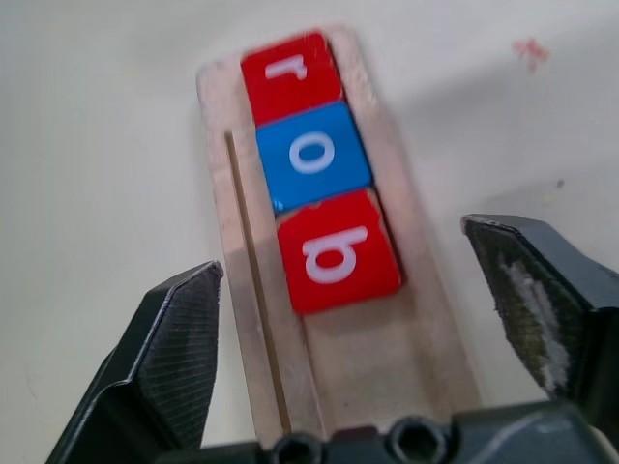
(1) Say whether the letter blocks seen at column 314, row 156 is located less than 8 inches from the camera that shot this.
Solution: Yes.
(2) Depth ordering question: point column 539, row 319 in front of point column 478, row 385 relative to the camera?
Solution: Yes.
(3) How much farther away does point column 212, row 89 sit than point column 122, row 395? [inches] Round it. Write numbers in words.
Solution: Three inches.
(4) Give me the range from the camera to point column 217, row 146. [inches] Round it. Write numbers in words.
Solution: Five inches.
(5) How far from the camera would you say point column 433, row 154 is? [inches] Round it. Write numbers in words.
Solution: Five inches.
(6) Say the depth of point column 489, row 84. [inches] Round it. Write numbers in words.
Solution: Five inches.
